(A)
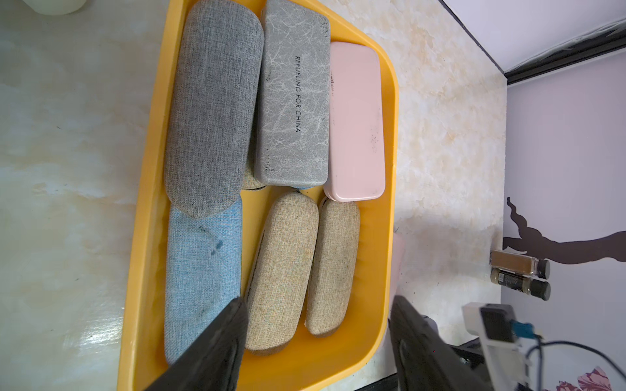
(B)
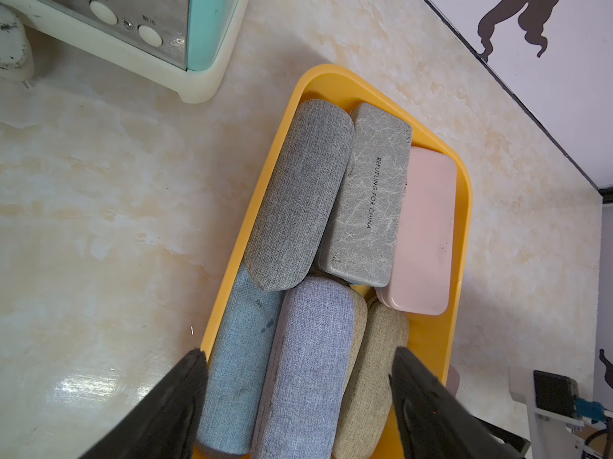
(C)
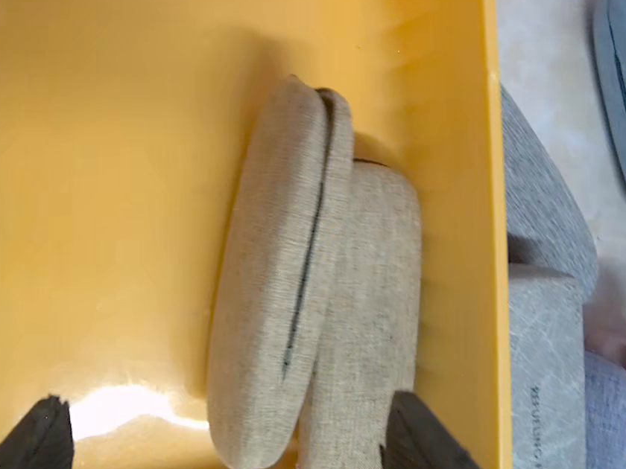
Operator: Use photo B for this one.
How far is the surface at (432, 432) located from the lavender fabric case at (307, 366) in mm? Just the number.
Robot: 132
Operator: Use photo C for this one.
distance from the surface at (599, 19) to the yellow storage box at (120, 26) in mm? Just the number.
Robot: 322
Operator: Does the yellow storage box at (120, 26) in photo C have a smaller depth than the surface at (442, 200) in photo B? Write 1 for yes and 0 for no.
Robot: 1
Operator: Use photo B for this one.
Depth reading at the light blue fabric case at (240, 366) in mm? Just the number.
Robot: 212
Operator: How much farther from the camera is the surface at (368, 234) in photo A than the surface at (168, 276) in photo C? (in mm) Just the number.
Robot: 40
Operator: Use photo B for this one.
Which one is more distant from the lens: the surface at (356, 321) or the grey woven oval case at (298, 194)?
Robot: surface at (356, 321)
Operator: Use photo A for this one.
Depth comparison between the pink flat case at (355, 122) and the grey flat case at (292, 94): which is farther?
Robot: pink flat case
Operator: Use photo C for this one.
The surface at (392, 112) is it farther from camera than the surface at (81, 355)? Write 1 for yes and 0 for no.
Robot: 1
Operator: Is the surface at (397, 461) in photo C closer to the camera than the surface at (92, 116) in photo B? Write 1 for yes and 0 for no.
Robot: 1
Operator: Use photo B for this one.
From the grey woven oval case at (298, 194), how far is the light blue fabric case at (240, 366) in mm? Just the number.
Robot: 140
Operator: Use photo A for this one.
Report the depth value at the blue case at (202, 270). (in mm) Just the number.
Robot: 186
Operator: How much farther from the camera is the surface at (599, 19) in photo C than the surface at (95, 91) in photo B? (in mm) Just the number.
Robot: 165
